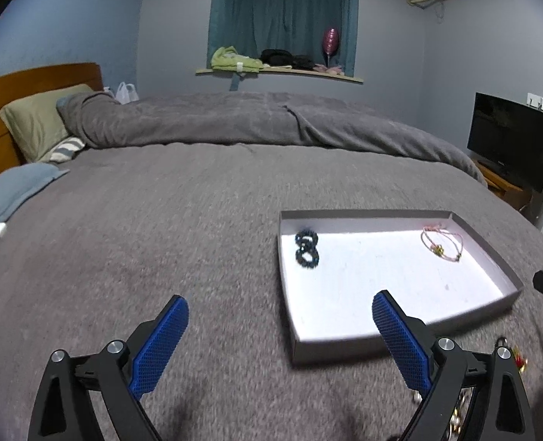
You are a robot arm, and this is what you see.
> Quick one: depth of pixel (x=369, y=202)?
40.6 centimeters
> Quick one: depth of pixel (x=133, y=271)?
24.6 centimeters
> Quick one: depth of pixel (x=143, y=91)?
191.7 centimeters
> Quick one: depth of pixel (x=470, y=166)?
68.8 centimeters
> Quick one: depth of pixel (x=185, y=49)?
175.0 centimeters
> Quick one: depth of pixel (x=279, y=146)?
71.6 centimeters
